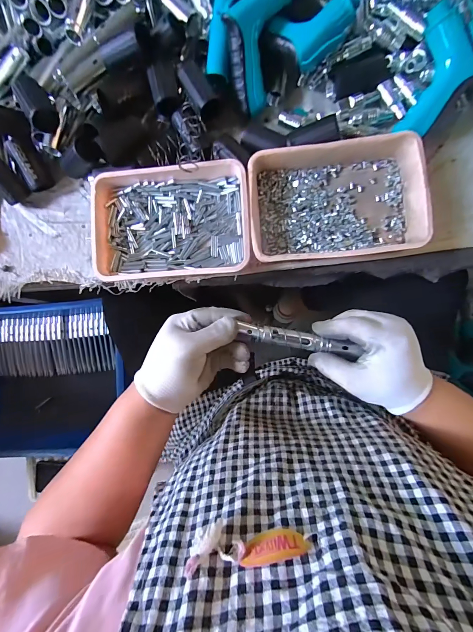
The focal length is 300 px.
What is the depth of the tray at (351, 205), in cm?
36.6
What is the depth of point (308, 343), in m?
0.293
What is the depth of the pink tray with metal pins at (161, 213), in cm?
38.1
